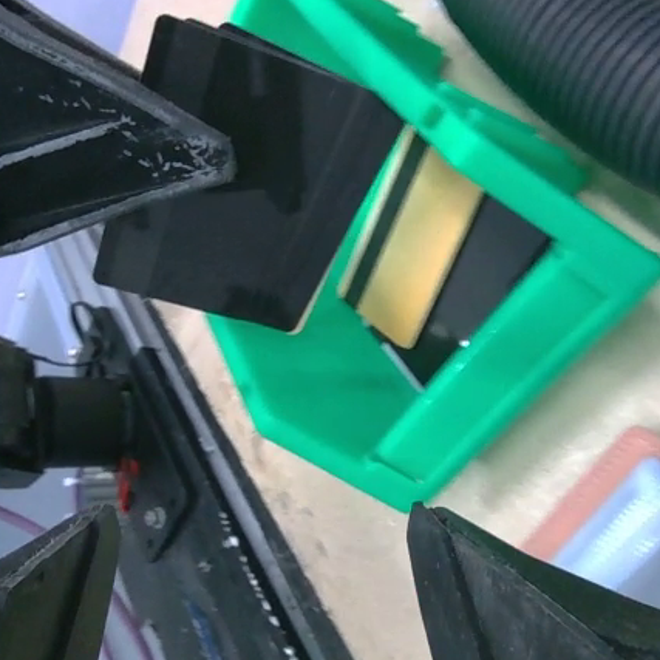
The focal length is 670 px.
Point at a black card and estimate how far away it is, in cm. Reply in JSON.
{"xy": [246, 170], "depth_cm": 20.7}
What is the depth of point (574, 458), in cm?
22.5
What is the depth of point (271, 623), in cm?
34.7
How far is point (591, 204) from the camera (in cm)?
22.5
